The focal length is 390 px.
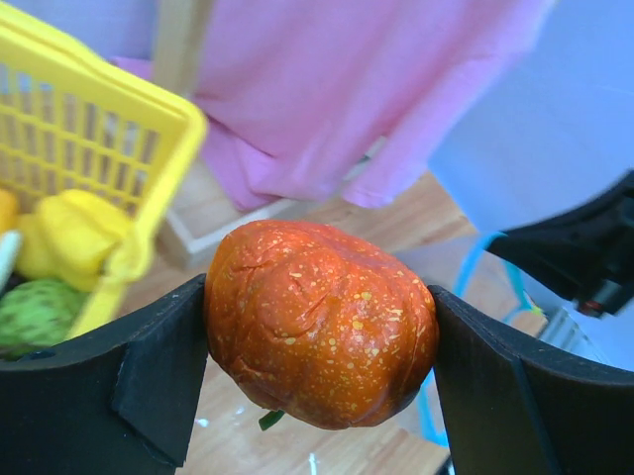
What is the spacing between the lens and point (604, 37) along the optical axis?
0.585m

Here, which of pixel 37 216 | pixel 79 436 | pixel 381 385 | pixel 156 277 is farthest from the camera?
pixel 156 277

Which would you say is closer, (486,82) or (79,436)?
(79,436)

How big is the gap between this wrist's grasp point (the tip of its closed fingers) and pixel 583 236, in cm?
22.0

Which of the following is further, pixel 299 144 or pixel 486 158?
pixel 486 158

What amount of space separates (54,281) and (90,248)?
0.064 m

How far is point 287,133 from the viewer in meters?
0.534

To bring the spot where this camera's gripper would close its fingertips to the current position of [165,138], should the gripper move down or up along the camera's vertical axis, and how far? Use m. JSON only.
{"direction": "up", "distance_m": 0.101}

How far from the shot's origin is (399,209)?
0.716 m

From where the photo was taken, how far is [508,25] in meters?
0.299

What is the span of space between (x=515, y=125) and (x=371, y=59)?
1.533ft

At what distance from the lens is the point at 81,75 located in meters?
0.276

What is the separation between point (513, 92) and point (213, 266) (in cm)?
75.3

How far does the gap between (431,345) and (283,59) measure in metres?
0.419

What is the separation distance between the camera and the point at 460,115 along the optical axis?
1.164 ft

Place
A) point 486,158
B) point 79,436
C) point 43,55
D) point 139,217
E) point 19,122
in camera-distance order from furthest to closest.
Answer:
1. point 486,158
2. point 19,122
3. point 43,55
4. point 139,217
5. point 79,436

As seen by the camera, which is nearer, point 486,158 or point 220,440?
point 220,440

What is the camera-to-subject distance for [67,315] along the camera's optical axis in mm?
336

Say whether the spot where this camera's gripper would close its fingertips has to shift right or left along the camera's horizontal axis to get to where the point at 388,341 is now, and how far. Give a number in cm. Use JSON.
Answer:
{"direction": "right", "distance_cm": 1.8}

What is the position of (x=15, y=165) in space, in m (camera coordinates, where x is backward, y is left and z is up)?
(-0.355, 0.286, 0.070)

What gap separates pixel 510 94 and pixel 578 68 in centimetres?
11.1

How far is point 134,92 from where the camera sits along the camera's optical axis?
0.931 feet

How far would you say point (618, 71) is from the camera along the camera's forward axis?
589 millimetres

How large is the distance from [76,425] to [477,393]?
8.7cm

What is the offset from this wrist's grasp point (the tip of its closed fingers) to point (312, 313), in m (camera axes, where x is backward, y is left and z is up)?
(0.051, 0.002, 0.000)

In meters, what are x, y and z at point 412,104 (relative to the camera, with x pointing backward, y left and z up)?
(-0.383, -0.089, 0.136)

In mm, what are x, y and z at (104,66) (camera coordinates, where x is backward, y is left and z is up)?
(-277, 158, 126)
